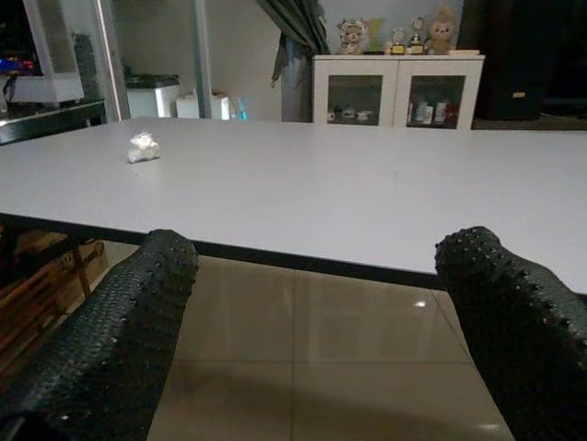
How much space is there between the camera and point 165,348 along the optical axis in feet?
0.264

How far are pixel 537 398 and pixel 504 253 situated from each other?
0.029 metres

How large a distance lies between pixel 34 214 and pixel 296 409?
30.48 inches

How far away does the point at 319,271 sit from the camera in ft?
1.035

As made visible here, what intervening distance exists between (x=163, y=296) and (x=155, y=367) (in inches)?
0.56

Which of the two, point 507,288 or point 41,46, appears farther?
point 41,46

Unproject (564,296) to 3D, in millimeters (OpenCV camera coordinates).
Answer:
(49, 14, 68)

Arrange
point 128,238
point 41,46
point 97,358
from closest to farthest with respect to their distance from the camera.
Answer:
point 97,358 < point 128,238 < point 41,46

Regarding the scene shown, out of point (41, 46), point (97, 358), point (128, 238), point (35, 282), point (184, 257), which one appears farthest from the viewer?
point (41, 46)

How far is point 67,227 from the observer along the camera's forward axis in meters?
0.382

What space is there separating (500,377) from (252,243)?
0.906ft

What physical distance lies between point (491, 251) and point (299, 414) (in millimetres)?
961

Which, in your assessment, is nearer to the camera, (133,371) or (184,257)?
(133,371)

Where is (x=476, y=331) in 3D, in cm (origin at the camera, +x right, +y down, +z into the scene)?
(4.2, 2.5, 8.6)

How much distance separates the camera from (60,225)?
1.258 ft

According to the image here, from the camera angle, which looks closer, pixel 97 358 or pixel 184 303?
pixel 97 358

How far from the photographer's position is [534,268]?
0.075m

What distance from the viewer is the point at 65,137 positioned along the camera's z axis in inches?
31.52

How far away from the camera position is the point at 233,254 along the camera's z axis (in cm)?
33.7

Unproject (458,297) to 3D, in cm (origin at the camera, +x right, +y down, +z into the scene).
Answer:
(4.1, 1.9, 9.3)

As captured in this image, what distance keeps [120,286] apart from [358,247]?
0.915 ft

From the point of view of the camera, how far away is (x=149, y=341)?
0.237ft

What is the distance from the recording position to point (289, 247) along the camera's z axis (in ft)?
1.090
